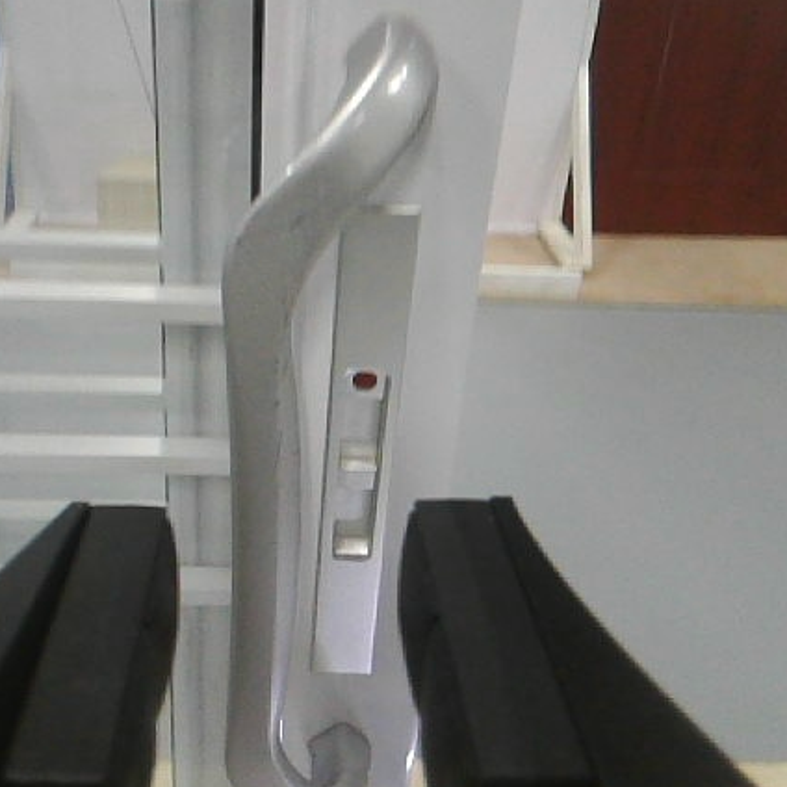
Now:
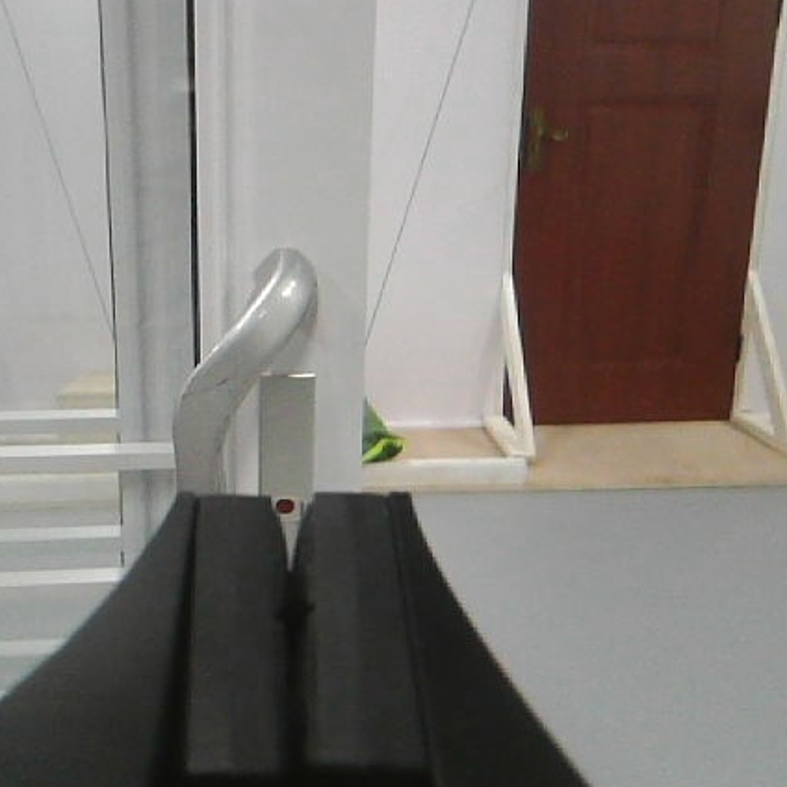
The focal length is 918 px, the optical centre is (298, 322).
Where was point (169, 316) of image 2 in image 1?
[220, 114]
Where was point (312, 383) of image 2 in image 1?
[416, 221]
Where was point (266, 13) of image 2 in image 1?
out of view
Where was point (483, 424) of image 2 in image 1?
[539, 230]
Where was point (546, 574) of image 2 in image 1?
[591, 389]
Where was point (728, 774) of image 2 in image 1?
[762, 600]
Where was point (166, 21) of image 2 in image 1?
out of view
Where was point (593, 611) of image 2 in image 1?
[636, 429]
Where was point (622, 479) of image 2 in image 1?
[680, 295]
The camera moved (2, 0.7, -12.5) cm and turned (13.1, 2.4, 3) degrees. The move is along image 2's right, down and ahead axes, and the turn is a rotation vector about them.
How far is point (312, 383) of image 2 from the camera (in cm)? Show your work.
Same point in image 1: (416, 221)
Lens distortion: small
Without the rotation = (416, 221) rotated by (-13.1, -2.4, -3) degrees = (377, 427)
Parallax in x = 377 - 312 = 65 px
Pixels from centre = 377 - 298 = 79 px
Depth = (focal length * move right - pixels from centre * move ahead) / parallax = (918 * 2 - 79 * (-12.5)) / 65 = (1836 - (-987.5)) / 65 = 2823.5 / 65 = 43.4 cm
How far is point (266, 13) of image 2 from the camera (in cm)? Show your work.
Same point in image 1: out of view, so can't triangulate
Depth: about 40.6 cm
